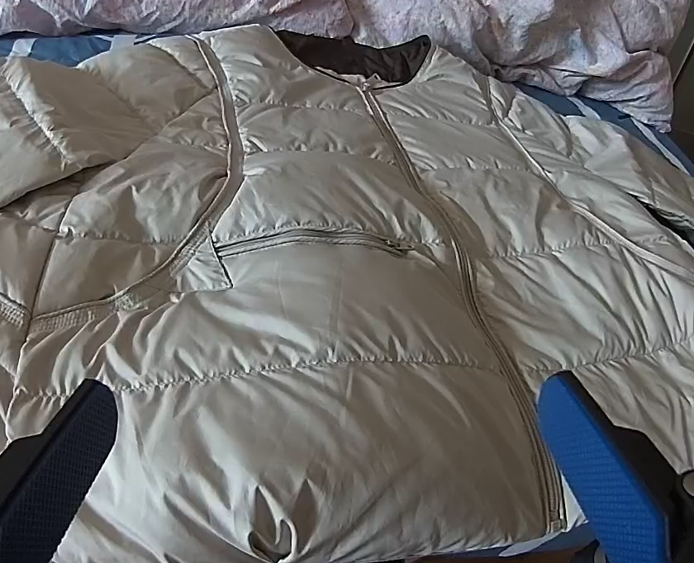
[request] Depth reading at the point at (91, 495)? Report lengths in centimetres. Leave out the unit.
[reply] 17.7
[request] How far back from the lens is the point at (81, 10)? Report lengths in centimetres. Leave out the unit.
[reply] 46.6
[request] How far are the point at (91, 495) and the point at (81, 10) from each other? Report lengths in centimetres. Leave out the unit.
[reply] 53.1
[request] The point at (597, 488) is how far from the camera? Report lengths in centimetres. Leave out the unit.
[reply] 8.4
[request] depth of the point at (392, 486)
Report lengths in centimetres. Leave out the unit.
[reply] 19.6
[request] How far are the point at (453, 447) and the point at (497, 421) from each other? Report lengths in centimetres. Leave out the unit.
[reply] 3.7
[request] Estimate depth: the point at (497, 421). Report lengths in centimetres. Leave out the unit.
[reply] 24.6
[request] Estimate the distance from the camera to the point at (133, 420). Report lengths in centimetres. Leave out the unit.
[reply] 20.3
